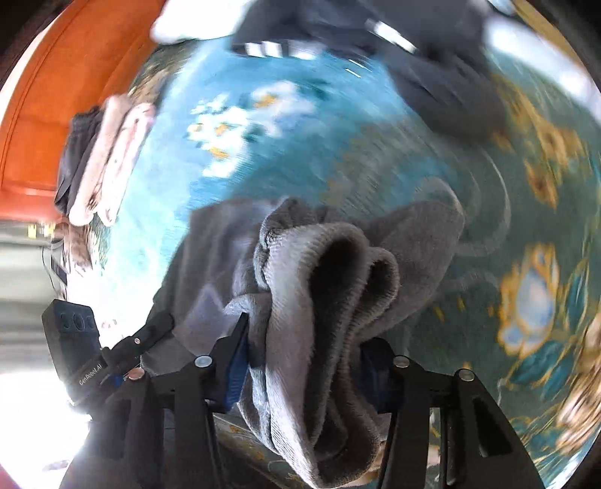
the spot at (284, 88) rearward offset from the spot at (347, 111)	1.3 inches.
